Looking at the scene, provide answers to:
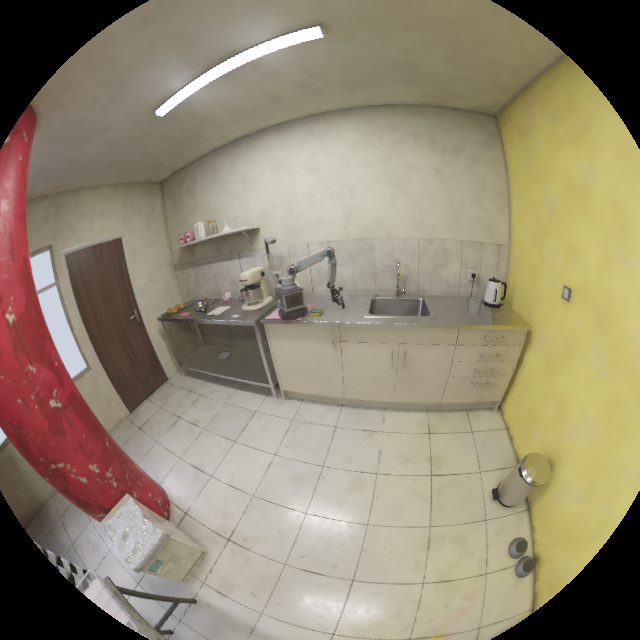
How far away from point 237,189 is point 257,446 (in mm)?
2449

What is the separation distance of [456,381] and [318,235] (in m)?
1.717

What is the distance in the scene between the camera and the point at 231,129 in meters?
1.382

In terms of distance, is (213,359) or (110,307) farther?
(213,359)

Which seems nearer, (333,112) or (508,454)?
(508,454)

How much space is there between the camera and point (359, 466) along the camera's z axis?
1327 mm

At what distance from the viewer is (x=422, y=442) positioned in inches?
55.51

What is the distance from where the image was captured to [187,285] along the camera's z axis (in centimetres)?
260.4

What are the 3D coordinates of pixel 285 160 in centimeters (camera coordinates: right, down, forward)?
(-32.0, -148.0, 163.5)

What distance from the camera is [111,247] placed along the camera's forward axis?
1590 millimetres

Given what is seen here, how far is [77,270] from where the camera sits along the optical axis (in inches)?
47.43

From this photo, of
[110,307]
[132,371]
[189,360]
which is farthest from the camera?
[189,360]

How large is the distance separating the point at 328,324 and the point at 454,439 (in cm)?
140.0

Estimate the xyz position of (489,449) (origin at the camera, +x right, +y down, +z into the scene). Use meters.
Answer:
(1.344, 1.027, 1.143)

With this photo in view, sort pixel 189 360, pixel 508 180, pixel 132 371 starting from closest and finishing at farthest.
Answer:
1. pixel 508 180
2. pixel 132 371
3. pixel 189 360

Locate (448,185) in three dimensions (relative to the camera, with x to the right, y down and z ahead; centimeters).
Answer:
(107.0, -112.0, 135.6)

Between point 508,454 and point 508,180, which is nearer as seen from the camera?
point 508,454

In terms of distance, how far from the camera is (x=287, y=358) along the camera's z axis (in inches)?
71.39

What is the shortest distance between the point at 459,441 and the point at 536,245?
5.359 feet

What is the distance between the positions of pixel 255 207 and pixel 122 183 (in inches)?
73.96

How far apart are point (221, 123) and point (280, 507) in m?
3.033

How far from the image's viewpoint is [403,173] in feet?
4.706

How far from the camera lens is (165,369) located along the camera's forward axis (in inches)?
96.52
